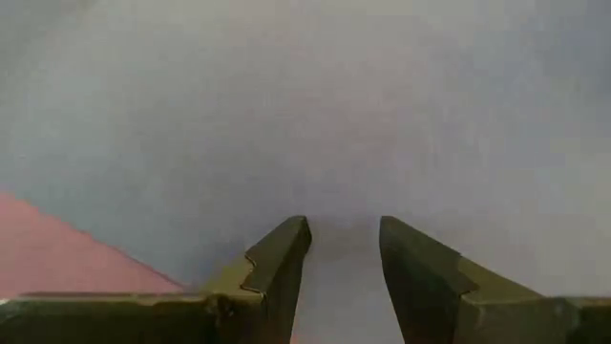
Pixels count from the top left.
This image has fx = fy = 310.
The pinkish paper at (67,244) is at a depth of 8 cm.
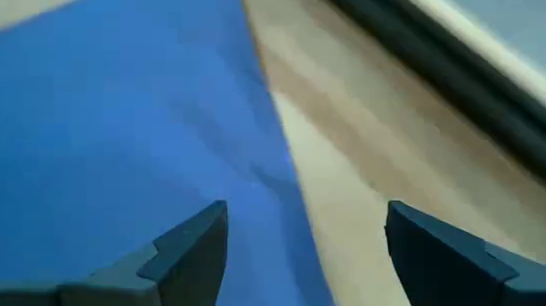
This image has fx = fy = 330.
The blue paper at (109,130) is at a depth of 20 cm.
